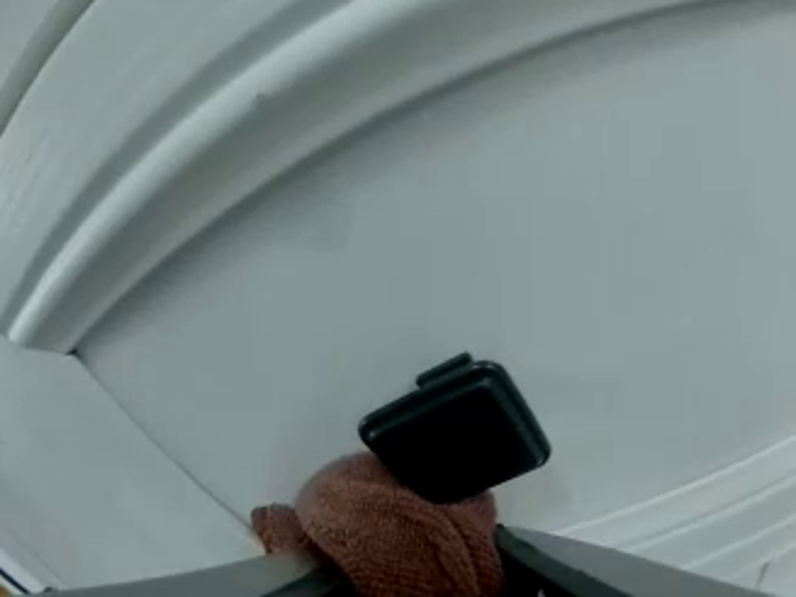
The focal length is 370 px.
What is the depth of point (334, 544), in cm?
6.4
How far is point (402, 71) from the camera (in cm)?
4.7
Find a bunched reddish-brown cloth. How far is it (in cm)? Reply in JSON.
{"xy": [383, 505], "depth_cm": 6.9}
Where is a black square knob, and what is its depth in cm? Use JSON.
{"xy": [453, 430], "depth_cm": 6.8}
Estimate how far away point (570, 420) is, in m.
0.09
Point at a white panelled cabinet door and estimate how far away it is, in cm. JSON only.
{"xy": [575, 218], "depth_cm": 6.2}
